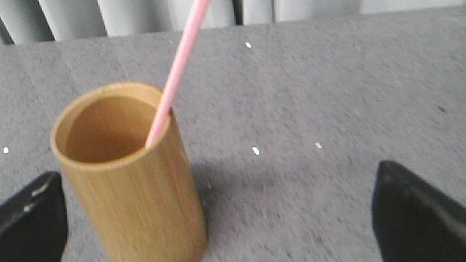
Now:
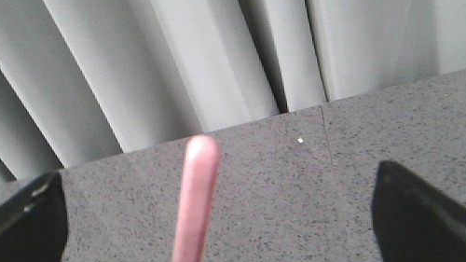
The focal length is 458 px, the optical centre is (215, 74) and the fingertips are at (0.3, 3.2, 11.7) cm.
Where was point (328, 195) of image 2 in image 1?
[260, 80]
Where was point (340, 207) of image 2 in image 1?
[266, 87]
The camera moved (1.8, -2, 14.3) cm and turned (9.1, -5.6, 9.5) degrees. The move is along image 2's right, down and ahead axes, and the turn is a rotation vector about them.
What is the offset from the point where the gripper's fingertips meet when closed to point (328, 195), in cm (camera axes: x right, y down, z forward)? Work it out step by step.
Same point in image 1: (260, 80)
Lens distortion: small
With the camera's turn undone = (260, 80) rotated by (-9.1, 5.6, -9.5) degrees = (313, 142)
Disparity in y = 142 - 195 = -53 px
Pixels from centre = 142 - 74 = 68 px
Depth = (focal length * move down - pixels from centre * move ahead) / disparity = (458 * (-2) - 68 * 14.3) / (-53) = (-916 - 972.4) / (-53) = -1888.4 / (-53) = 35.6 cm
Right of the camera: about 8.7 cm
Down from the camera: about 9.3 cm
From the fingertips = (right, down, depth) - fingertips = (8.7, 9.3, 35.6) - (0.3, 3.2, 11.7) = (8.4, 6.1, 23.9) cm
Between the fingers? no
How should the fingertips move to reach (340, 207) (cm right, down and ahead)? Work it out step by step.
Same point in image 1: (266, 87)
Lens distortion: small
With the camera's turn undone = (266, 87) rotated by (-9.1, 5.6, -9.5) degrees = (321, 149)
Disparity in y = 149 - 207 = -58 px
Pixels from centre = 149 - 74 = 75 px
Depth = (focal length * move down - pixels from centre * move ahead) / disparity = (458 * (-2) - 75 * 14.3) / (-58) = (-916 - 1072.5) / (-58) = -1988.5 / (-58) = 34.3 cm
Right of the camera = (x - centre x) * depth / focal length = (340 - 215) * 34.3 / 458 = 9.4 cm
Down from the camera = (y - centre y) * depth / focal length = (207 - 74) * 34.3 / 458 = 10.0 cm
From the fingertips = (right, down, depth) - fingertips = (9.4, 10.0, 34.3) - (0.3, 3.2, 11.7) = (9.1, 6.8, 22.6) cm
Between the fingers? no
